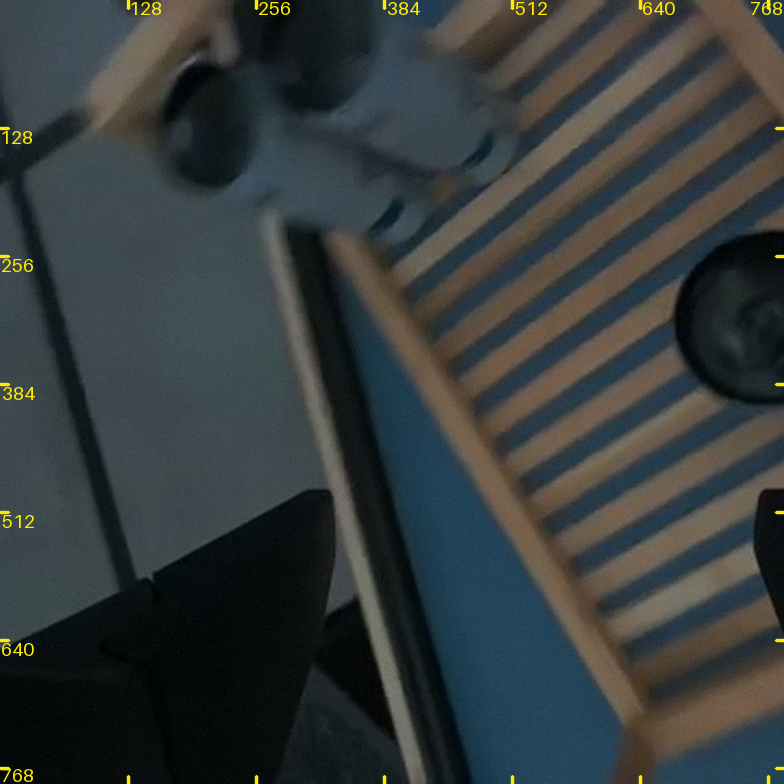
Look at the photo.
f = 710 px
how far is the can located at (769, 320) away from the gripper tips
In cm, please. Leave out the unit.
13.5

